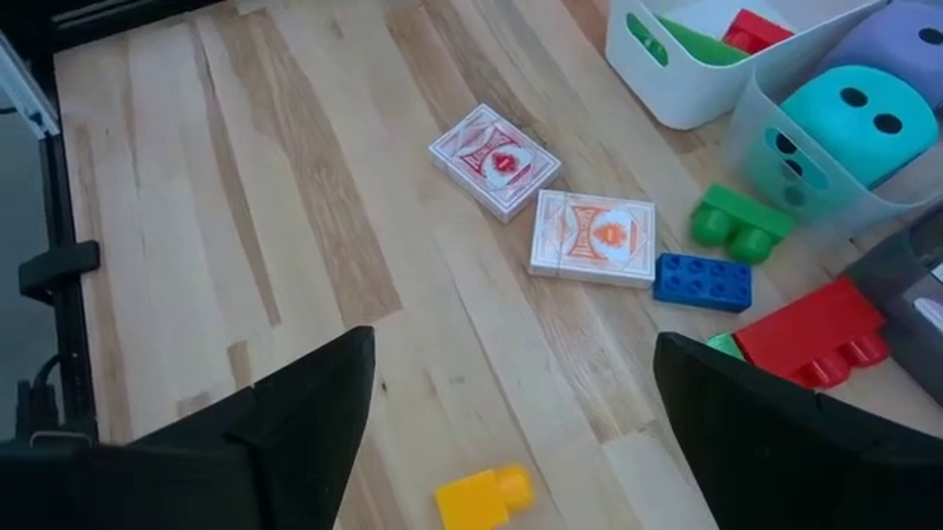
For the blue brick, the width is 3.6 cm.
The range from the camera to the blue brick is 34.6 cm.
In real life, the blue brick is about 6.6 cm long.
